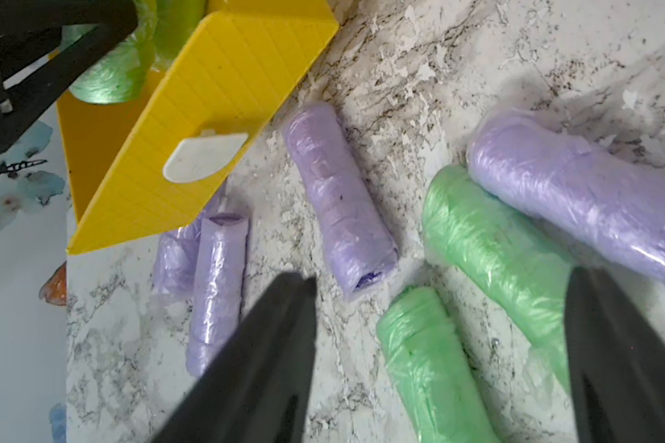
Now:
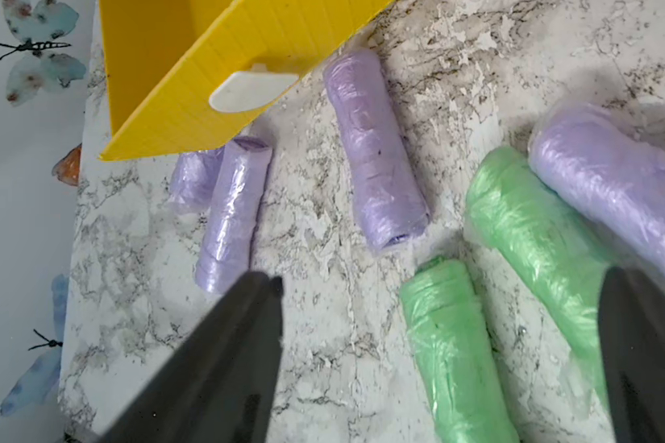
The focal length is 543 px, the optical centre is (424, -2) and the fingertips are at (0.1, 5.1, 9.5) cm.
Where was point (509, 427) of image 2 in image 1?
[494, 441]
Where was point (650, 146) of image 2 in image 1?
[569, 135]
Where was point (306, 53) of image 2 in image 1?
[252, 111]
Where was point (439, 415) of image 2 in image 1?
out of view
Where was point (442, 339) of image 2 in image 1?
[418, 365]
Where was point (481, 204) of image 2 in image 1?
[434, 224]
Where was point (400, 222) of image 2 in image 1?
[367, 260]
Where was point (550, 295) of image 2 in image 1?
[504, 295]
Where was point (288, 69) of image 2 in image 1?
[237, 129]
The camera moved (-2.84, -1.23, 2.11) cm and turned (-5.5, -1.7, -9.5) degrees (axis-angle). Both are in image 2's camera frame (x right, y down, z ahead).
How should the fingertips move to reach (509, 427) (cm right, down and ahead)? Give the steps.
Match in image 1: (494, 441)
Lens distortion: small, but non-square pixels can throw off triangulation
Depth by eye ≈ 24.4 cm
Right of the camera ≈ 3.8 cm
Down from the camera ≈ 18.0 cm
From the fingertips = (right, down, depth) − fingertips = (3.8, 18.0, 24.4) − (0.1, 5.1, 9.5) = (3.7, 12.9, 14.9) cm
Between the fingers? no
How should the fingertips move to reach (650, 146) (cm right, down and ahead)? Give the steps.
Match in image 1: (569, 135)
Lens distortion: small
Corrected for the turn = (569, 135) rotated by (5.5, 1.7, 9.5) degrees = (563, 105)
Shift in x = 563 − 650 = -87 px
Pixels from centre = 563 − 424 = 139 px
Depth = (focal length × move right − pixels from centre × move ahead) ÷ shift = (543 × (-2.84) − 139 × 2.11) ÷ (-87) = (-1542.12 − 293.29) ÷ (-87) = -1835.41 ÷ (-87) = 21.1 cm
Right of the camera ≈ 8.7 cm
Down from the camera ≈ 5.3 cm
From the fingertips = (right, down, depth) − fingertips = (8.7, 5.3, 21.1) − (0.1, 5.1, 9.5) = (8.6, 0.2, 11.6) cm
Between the fingers? no
